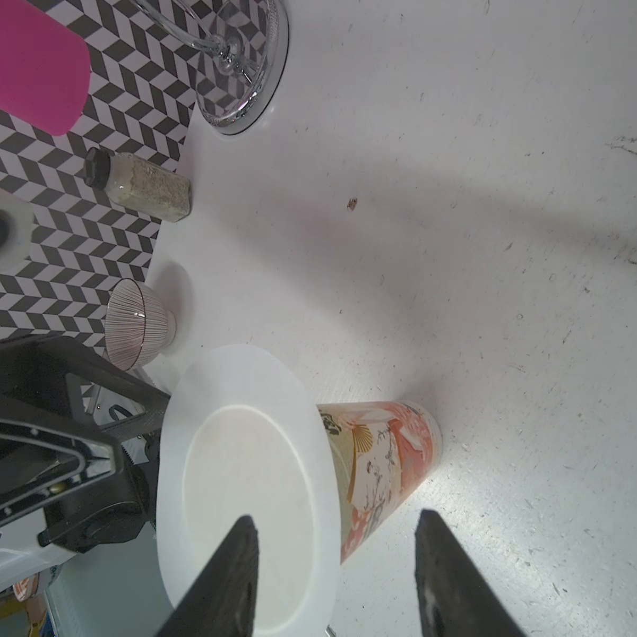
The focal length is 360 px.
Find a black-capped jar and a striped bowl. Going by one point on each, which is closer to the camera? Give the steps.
Black-capped jar: pixel (140, 184), depth ≈ 41.5 cm
Striped bowl: pixel (140, 322), depth ≈ 47.9 cm
Compare the depths: 41.5 < 47.9
Answer: black-capped jar
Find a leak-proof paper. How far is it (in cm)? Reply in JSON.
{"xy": [247, 484], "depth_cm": 14.1}
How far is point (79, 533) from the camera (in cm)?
33.4
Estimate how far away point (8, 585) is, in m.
0.310
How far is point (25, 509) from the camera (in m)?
0.145
